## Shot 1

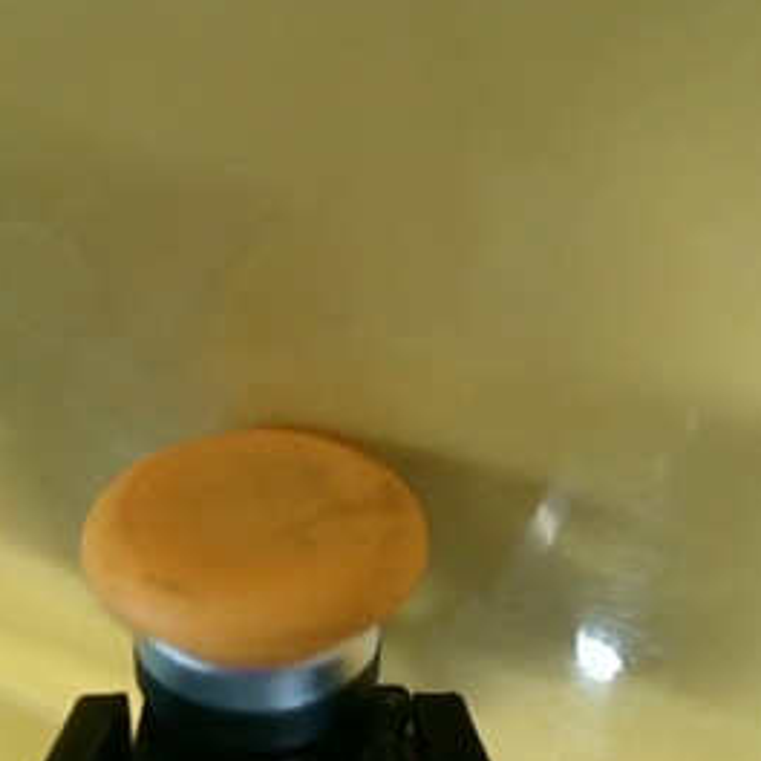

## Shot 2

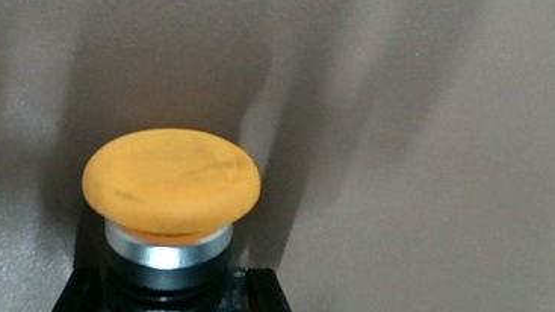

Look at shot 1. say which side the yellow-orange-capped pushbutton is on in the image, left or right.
left
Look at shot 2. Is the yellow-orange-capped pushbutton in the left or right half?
left
